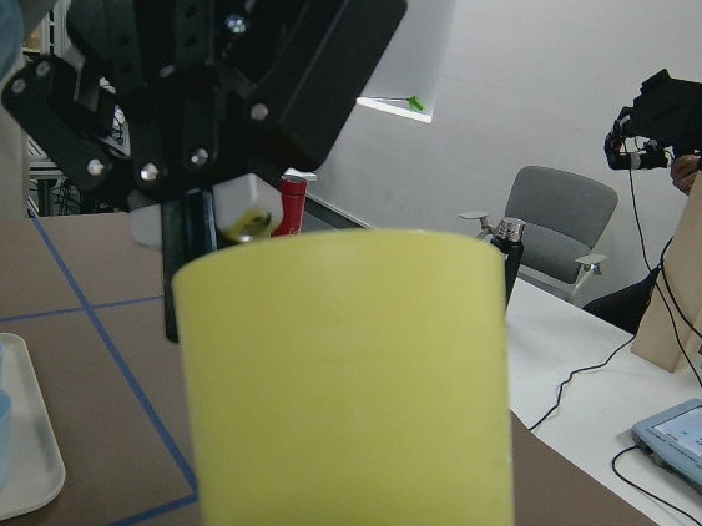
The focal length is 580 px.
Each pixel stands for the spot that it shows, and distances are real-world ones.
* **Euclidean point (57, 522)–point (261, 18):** 49.2 cm
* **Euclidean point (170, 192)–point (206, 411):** 8.2 cm
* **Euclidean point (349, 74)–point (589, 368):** 110.5 cm
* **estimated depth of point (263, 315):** 11.3 cm
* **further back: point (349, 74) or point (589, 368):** Point (589, 368)
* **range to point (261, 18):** 17.6 cm
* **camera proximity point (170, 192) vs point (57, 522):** Point (170, 192)
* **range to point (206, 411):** 12.1 cm
